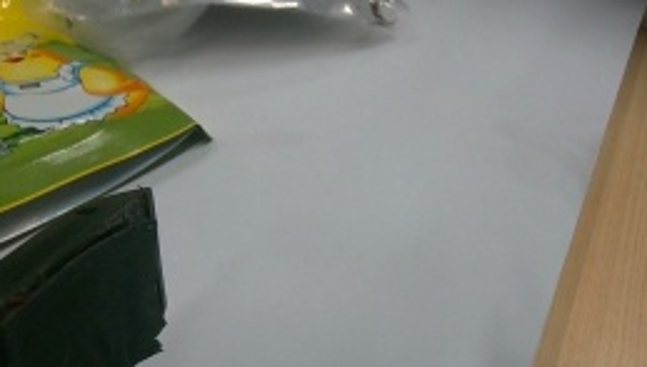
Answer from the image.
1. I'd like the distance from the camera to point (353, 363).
6 in
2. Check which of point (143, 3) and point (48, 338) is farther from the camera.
point (143, 3)
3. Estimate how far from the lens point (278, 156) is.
9 in
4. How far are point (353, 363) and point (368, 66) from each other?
7 in
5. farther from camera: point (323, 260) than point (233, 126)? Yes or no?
no
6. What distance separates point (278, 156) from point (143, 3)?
5 in
